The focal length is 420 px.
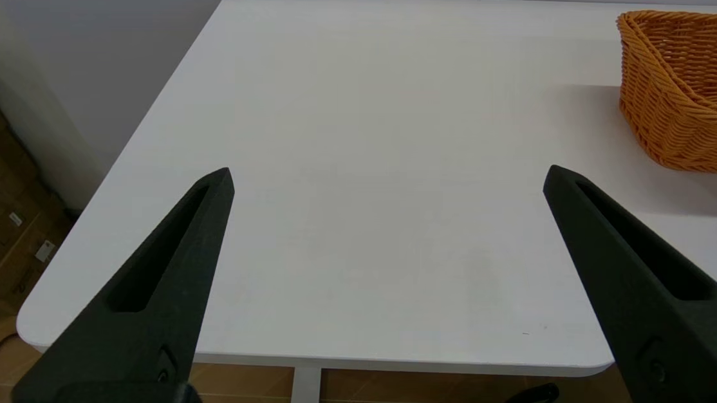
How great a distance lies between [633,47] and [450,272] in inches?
11.88

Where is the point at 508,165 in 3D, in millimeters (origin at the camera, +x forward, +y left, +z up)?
(408, -148, 35)

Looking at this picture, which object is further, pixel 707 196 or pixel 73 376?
pixel 707 196

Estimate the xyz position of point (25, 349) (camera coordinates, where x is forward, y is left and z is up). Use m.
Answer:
(1.045, 0.833, -0.369)

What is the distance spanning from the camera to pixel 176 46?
751 millimetres

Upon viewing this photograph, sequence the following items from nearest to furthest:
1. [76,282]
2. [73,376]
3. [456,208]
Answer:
[73,376], [76,282], [456,208]

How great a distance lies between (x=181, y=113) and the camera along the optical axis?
17.64 inches

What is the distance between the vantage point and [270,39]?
0.565 m

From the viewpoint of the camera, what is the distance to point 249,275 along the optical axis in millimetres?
316

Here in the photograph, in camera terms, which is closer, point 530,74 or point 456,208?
point 456,208

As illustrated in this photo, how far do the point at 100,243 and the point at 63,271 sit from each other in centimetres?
3.1

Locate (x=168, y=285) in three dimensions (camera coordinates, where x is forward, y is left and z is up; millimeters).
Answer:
(79, 36, -16)

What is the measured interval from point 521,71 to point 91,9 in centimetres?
70.4

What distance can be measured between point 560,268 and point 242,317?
24.6cm

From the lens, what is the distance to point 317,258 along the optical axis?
0.328 meters

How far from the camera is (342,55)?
1.778 feet

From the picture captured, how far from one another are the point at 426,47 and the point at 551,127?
0.210 metres

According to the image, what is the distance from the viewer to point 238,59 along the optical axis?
528mm

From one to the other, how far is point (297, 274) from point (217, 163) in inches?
5.87

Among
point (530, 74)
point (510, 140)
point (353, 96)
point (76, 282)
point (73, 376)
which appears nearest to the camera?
point (73, 376)

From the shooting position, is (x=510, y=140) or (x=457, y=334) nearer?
(x=457, y=334)

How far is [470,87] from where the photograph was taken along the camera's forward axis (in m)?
0.501

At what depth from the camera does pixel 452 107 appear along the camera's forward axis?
1.544 ft
